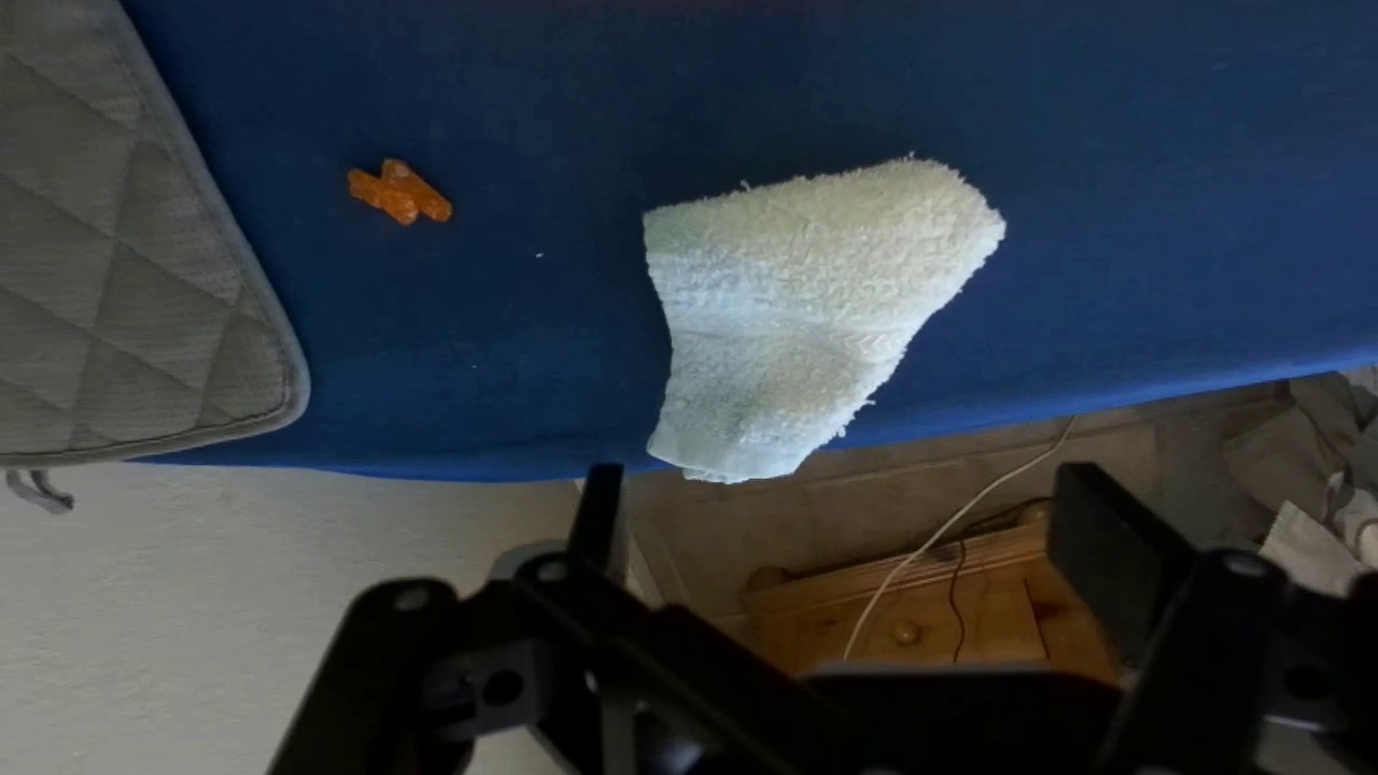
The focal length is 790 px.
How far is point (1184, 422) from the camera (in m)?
1.20
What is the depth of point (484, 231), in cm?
32.3
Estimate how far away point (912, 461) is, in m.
1.32
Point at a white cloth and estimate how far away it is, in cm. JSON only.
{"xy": [786, 313], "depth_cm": 29.2}
